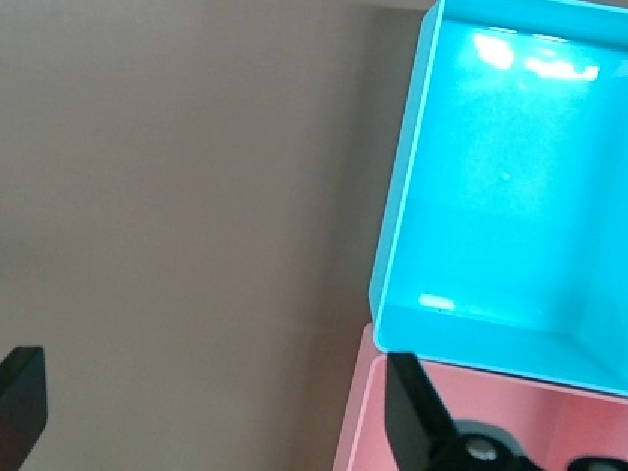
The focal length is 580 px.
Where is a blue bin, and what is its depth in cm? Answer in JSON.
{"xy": [559, 116], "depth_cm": 57.8}
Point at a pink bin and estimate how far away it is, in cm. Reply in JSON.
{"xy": [559, 423], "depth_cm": 60.2}
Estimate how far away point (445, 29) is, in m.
0.573
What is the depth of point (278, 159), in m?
0.589
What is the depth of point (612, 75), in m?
0.572
